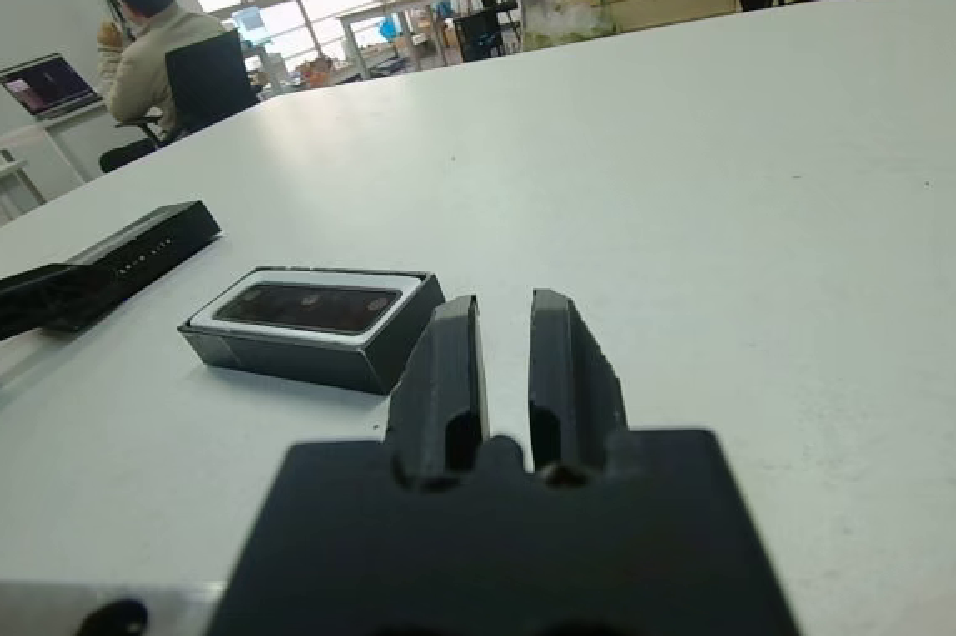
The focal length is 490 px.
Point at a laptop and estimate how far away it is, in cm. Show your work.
Pixel: (39, 84)
Opposite edges: (37, 58), (55, 115)
Size in the image = √((55 - 37)² + (115 - 58)²) = 60 px
True size ≈ 25.8 cm
Distance from the camera = focal length × true size / size in the image = 490 × 25.8 / 60 = 210.7 cm
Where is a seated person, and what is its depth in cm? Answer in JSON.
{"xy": [155, 24], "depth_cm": 177.3}
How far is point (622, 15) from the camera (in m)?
2.452
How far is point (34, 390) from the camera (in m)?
0.245
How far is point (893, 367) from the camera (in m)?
0.135
